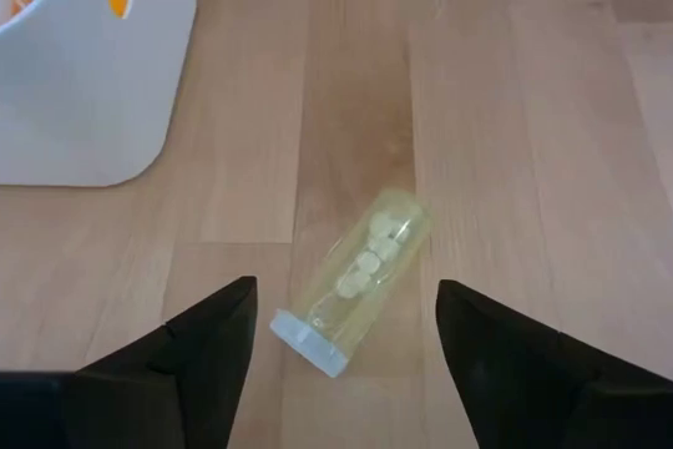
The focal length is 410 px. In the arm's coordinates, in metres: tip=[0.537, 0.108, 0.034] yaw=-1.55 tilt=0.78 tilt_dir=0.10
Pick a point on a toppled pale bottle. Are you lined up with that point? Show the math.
Toppled pale bottle: pixel (363, 277)
Where the gripper would land if it went straight down: (348, 322)
Error right in the picture ≈ 0.005 m
Error up in the picture ≈ 0.016 m
Picture right, in the arm's axes = (cos(yaw), sin(yaw)) = (cos(-1.55), sin(-1.55)) = (0.021, -1.000)
Picture up, in the arm's axes = (-sin(yaw), cos(yaw)) = (1.000, 0.021)
Move = error right × picture right + error up × picture up = 0.005 × (0.021, -1.000) + 0.016 × (1.000, 0.021) = (0.016, -0.005) m
New position = tip + move = (0.537, 0.108) + (0.016, -0.005) = (0.553, 0.103) m
Length of the move = √(0.016² + (-0.005)²) = 0.017 m
Lined up (within 0.02 m)? 0.017 < 0.02, so yes
